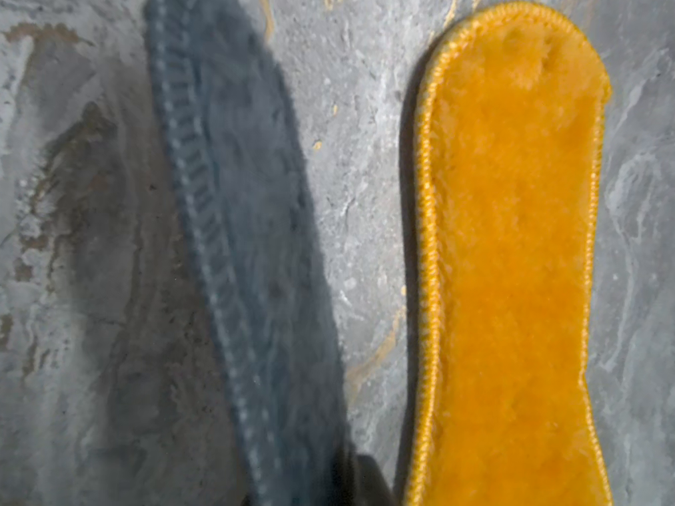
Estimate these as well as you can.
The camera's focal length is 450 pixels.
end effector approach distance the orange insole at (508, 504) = 3.0 centimetres.
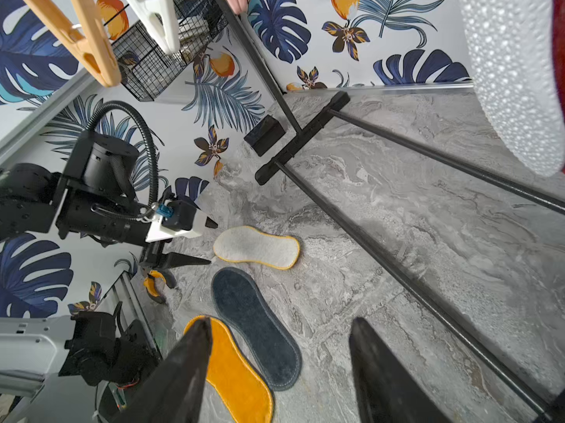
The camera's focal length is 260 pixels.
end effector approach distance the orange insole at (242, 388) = 15.8 centimetres.
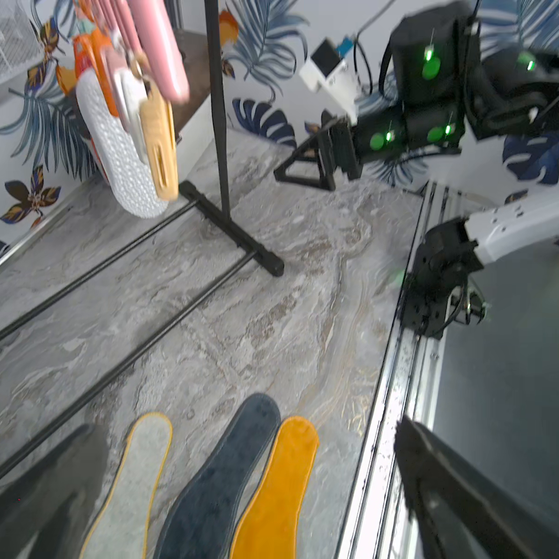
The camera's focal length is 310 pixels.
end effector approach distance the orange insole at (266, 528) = 15.4 centimetres.
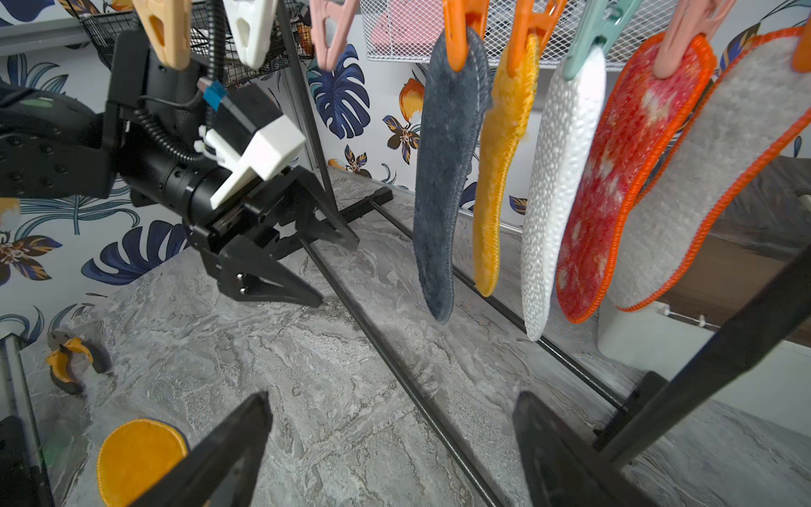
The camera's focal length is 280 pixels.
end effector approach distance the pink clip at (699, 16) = 10.6 centimetres.
